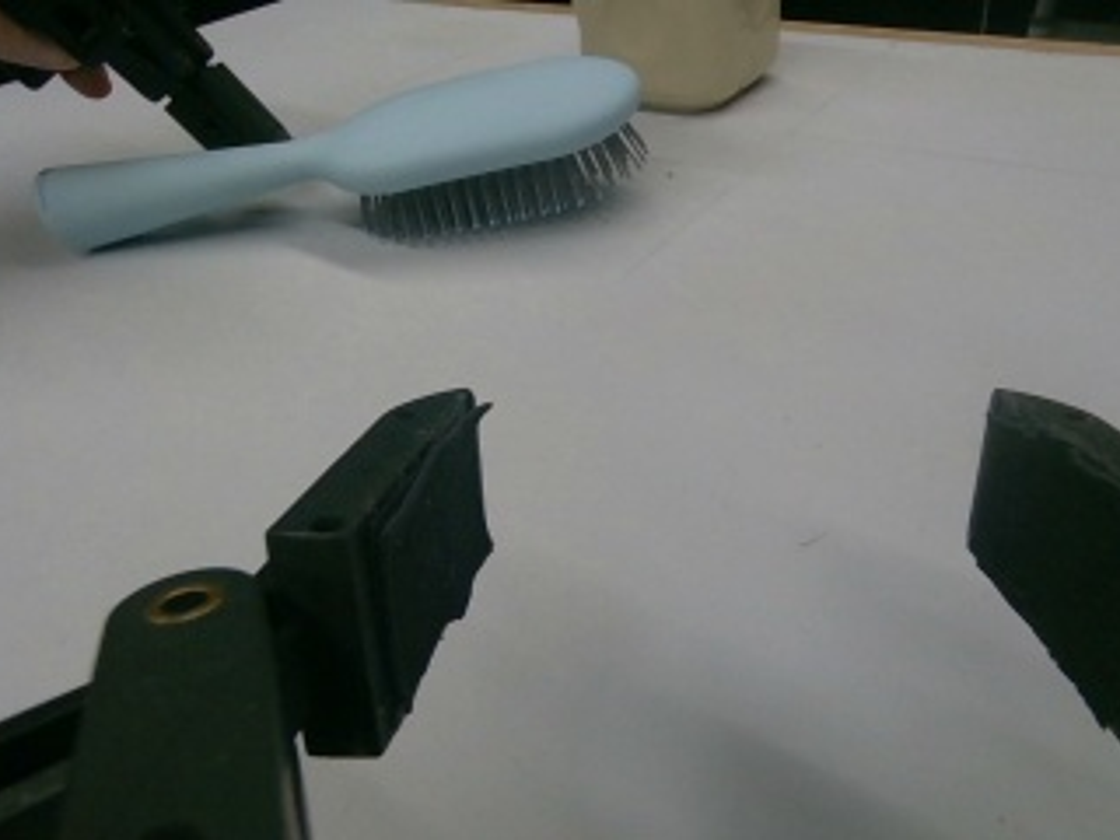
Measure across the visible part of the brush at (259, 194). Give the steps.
Physical size ≈ 21.4 cm
Edges: (59, 235), (629, 121)
Size in pixels = √((629 − 59)² + (235 − 121)²) = 581 px
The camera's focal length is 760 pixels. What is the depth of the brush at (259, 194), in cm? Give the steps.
Depth = focal length × physical size ÷ size in pixels = 760 × 21.4 ÷ 581 = 28.0 cm
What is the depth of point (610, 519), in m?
0.17
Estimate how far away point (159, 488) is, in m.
0.18
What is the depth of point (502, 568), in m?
0.16
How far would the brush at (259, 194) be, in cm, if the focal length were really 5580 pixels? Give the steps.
Depth = focal length × physical size ÷ size in pixels = 5580 × 21.4 ÷ 581 = 205.5 cm
